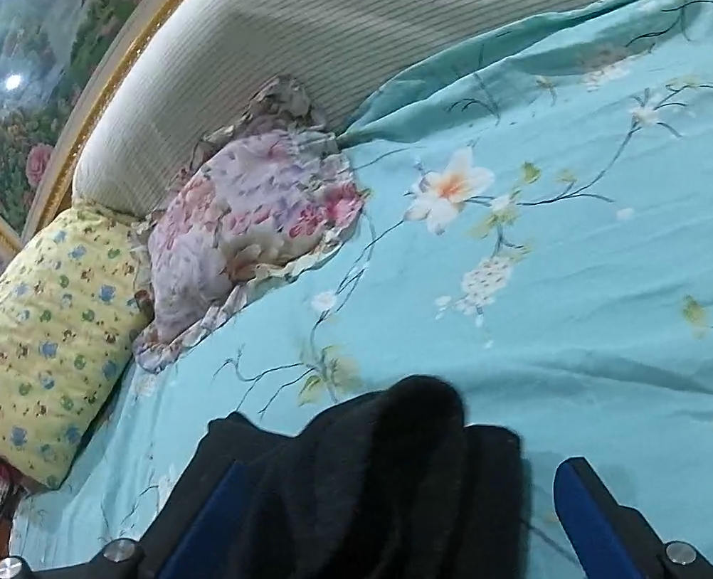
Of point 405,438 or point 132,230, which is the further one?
point 132,230

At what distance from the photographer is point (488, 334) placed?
255mm

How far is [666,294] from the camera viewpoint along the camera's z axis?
173mm

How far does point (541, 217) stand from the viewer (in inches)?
11.39

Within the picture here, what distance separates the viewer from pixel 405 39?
49.4 cm

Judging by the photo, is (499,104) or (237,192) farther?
(237,192)

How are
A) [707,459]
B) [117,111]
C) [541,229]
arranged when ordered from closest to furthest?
[707,459] < [541,229] < [117,111]

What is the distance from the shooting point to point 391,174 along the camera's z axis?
1.653ft

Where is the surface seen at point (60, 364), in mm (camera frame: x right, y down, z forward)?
(-517, 110, 625)

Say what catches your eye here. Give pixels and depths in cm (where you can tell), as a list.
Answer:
- striped headboard (405, 2): 46.6 cm
- pink flowered pillow (255, 215): 55.6 cm
- framed landscape painting (20, 38)
- pants (376, 535)
- yellow patterned pillow (42, 329): 63.7 cm

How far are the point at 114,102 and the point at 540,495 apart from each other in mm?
865

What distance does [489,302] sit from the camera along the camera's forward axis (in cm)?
27.4

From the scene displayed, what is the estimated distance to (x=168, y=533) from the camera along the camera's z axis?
0.259 ft

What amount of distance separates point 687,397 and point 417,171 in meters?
0.390

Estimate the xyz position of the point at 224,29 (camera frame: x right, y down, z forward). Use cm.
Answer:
(-18.9, -36.4, 51.3)

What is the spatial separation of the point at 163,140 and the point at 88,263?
27.5cm

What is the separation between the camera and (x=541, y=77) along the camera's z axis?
41.5cm

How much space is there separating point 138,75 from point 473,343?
2.286ft
